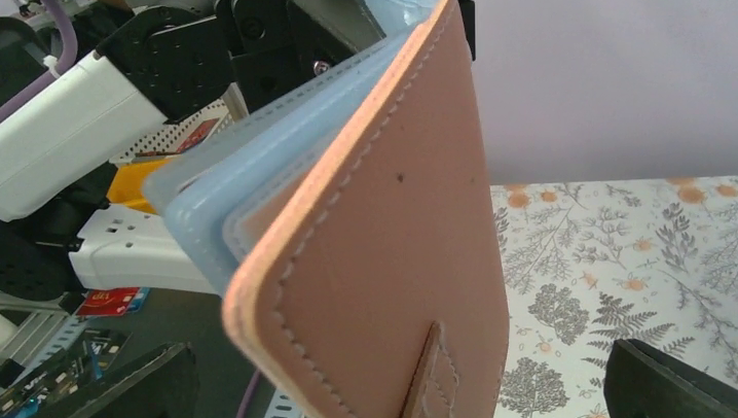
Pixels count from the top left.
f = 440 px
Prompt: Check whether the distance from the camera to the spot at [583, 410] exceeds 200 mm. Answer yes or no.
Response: Yes.

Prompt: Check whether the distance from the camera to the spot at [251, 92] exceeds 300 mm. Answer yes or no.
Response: No.

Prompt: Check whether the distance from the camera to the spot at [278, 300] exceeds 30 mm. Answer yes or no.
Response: Yes.

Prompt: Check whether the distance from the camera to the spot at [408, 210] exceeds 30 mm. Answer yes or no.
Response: Yes.

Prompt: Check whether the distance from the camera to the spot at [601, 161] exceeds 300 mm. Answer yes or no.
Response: Yes.

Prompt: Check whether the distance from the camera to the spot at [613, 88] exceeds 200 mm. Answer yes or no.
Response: Yes.

